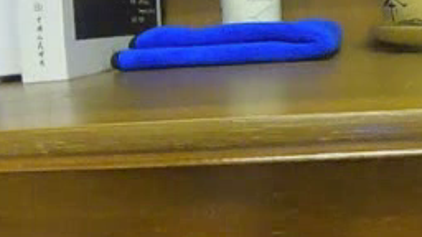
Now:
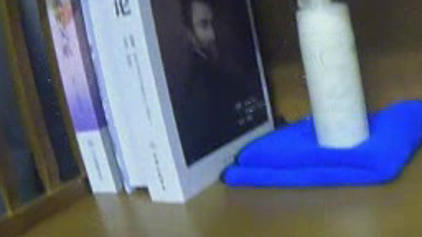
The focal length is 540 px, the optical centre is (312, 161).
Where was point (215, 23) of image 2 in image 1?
out of view
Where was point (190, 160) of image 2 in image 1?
[80, 34]
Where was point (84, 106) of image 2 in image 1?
out of view
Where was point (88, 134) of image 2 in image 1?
out of view
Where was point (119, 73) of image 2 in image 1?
out of view
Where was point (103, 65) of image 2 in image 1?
out of view
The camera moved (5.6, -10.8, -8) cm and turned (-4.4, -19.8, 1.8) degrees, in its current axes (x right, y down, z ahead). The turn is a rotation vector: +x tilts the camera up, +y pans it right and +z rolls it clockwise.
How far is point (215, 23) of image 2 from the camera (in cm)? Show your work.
Same point in image 1: out of view, so can't triangulate
Estimated depth ≈ 43.4 cm
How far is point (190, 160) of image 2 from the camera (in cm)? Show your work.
Same point in image 1: (80, 34)
Lens distortion: too large to triangulate
Estimated depth ≈ 40.0 cm
